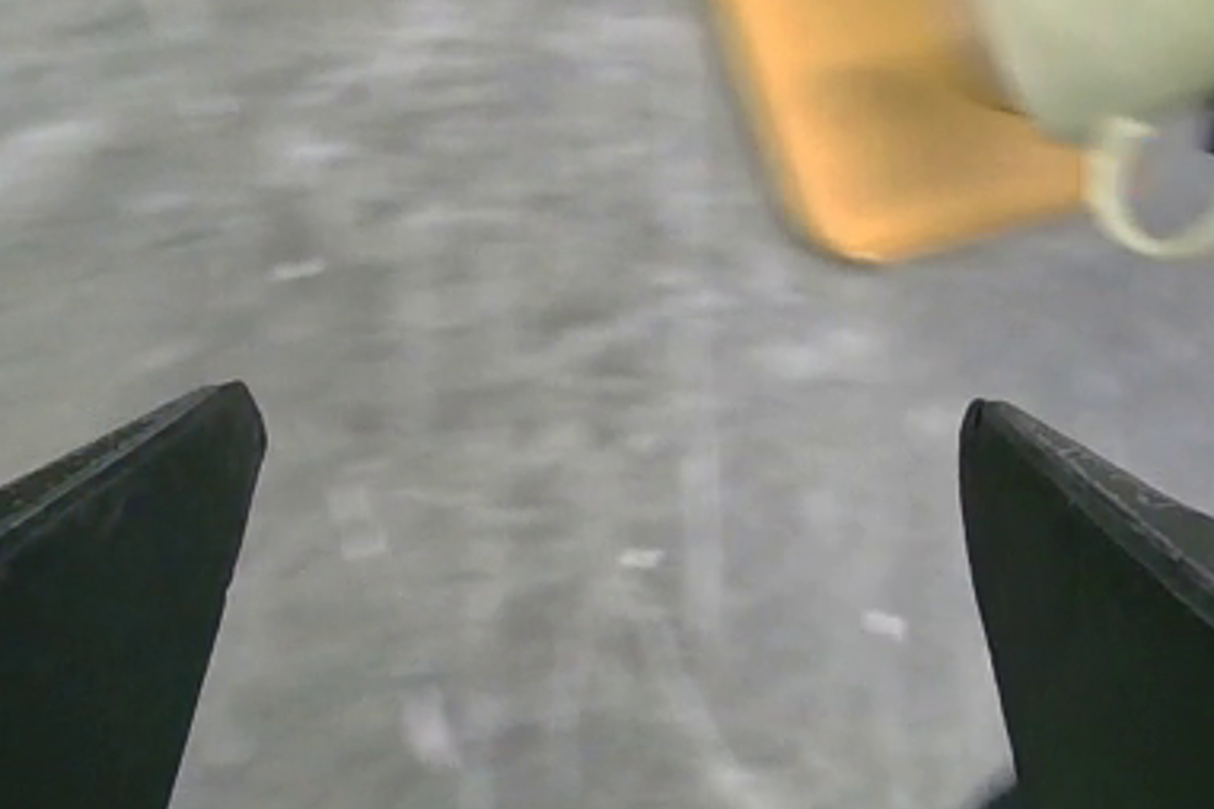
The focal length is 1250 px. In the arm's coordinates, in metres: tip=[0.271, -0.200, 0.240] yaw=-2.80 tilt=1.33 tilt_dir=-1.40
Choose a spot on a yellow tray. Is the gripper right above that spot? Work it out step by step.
Yellow tray: pixel (893, 167)
Where the gripper would land: (153, 613)
Gap right in the picture ≈ 0.262 m
Gap up in the picture ≈ 0.200 m
Picture right, in the arm's axes = (cos(yaw), sin(yaw)) = (cos(-2.80), sin(-2.80)) = (-0.942, -0.335)
Picture up, in the arm's axes = (-sin(yaw), cos(yaw)) = (0.335, -0.942)
Move = gap right × picture right + gap up × picture up = 0.262 × (-0.942, -0.335) + 0.200 × (0.335, -0.942) = (-0.180, -0.276) m
Target = tip + move = (0.271, -0.200) + (-0.180, -0.276) = (0.091, -0.476) m
Distance to move = √((-0.180)² + (-0.276)²) = 0.330 m
Lined up (within 0.02 m)? 0.330 ≥ 0.02, so no
